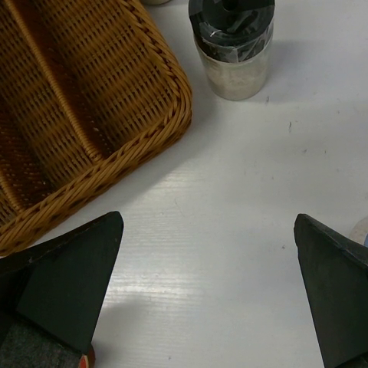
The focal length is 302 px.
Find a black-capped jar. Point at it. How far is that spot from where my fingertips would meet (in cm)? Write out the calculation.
Where the fingertips would meet: at (207, 220), depth ≈ 14.9 cm
Black-capped jar: at (234, 46), depth ≈ 21.0 cm
Forward = object depth − fingertip depth = 21.0 − 14.9 = 6.1 cm
Right of the fingertips ≈ 1.7 cm
Down from the fingertips ≈ -11.4 cm
Straight-line distance = √(forward² + right² + down²) = √(6.1² + 1.7² + (-11.4)²) = 13.0 cm
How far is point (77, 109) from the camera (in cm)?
28.2
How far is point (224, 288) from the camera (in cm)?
30.5
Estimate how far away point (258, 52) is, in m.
0.229
